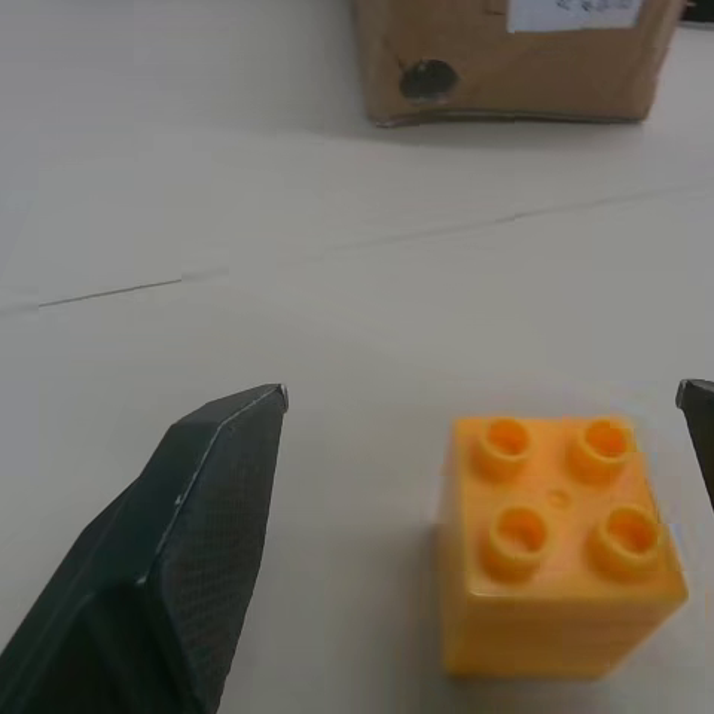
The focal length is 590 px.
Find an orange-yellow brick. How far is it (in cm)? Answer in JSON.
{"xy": [555, 539], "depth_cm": 8.9}
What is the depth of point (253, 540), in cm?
8.1
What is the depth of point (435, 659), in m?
0.104
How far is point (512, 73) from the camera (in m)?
0.239
